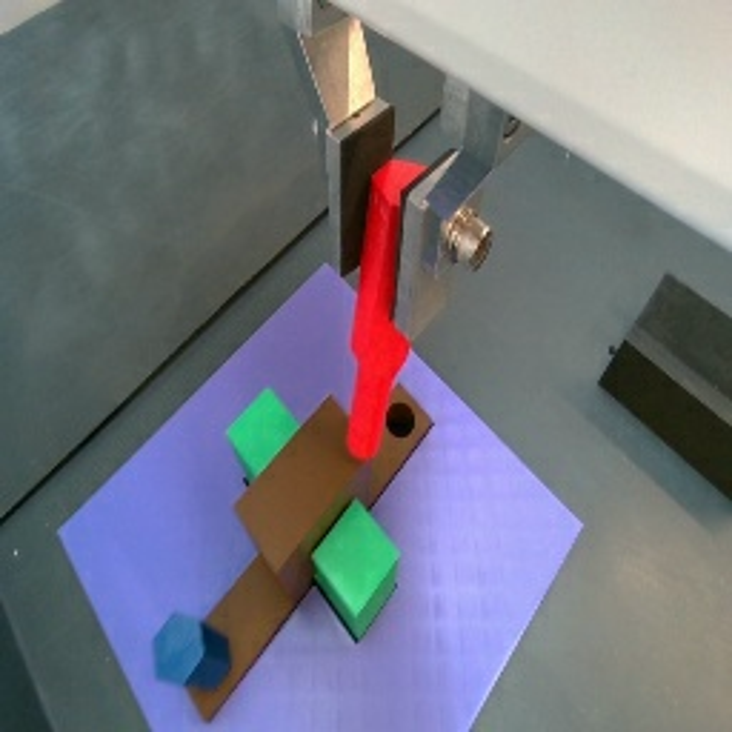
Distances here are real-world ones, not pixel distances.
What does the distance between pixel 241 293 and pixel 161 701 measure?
26.1cm

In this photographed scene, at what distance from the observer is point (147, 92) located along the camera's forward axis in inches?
14.17

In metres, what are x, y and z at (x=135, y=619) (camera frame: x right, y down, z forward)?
(-0.127, 0.107, 0.253)

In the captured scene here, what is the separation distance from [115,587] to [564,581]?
28.9cm

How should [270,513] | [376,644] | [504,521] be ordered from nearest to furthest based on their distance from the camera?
[270,513] → [376,644] → [504,521]

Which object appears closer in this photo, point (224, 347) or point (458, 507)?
point (458, 507)

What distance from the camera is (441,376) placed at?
1.235 feet

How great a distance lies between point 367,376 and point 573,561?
0.735ft

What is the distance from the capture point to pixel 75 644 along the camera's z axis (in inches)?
11.74

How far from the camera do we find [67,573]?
31.8cm

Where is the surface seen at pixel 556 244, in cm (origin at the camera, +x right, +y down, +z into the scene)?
(19.3, -9.1, 43.3)

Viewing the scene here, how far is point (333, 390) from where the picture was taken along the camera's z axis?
311mm

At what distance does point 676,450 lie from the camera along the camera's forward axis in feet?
1.117

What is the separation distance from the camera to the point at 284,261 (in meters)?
0.433

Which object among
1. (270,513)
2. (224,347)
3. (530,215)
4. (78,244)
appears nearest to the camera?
(270,513)

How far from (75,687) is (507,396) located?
1.131 ft

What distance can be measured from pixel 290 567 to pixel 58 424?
0.827 ft

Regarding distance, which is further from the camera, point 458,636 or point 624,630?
point 624,630

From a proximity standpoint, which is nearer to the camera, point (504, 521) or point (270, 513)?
point (270, 513)

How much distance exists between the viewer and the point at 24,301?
0.328 m

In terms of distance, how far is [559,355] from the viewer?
1.251ft

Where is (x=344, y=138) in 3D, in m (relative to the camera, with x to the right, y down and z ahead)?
(-0.004, -0.049, 0.128)

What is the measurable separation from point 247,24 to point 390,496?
335 millimetres
